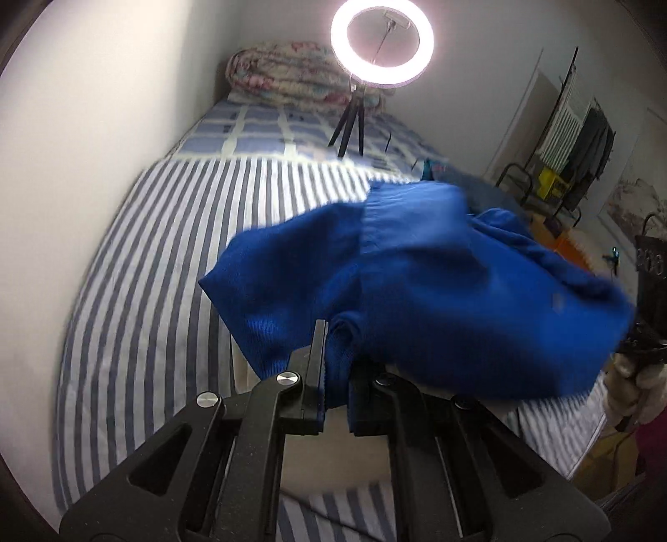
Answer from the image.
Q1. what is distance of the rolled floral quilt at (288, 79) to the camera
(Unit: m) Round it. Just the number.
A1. 0.83

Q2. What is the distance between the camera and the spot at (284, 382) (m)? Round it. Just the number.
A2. 0.07

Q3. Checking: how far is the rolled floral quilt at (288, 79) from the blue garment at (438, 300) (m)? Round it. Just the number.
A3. 1.08

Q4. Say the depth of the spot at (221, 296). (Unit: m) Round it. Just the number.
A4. 0.15

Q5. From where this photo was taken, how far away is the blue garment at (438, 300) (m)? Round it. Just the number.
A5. 0.09

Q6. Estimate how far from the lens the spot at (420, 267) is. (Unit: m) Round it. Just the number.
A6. 0.10

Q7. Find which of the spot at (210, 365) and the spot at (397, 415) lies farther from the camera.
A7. spot at (210, 365)

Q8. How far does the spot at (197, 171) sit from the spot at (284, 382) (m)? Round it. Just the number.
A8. 0.48

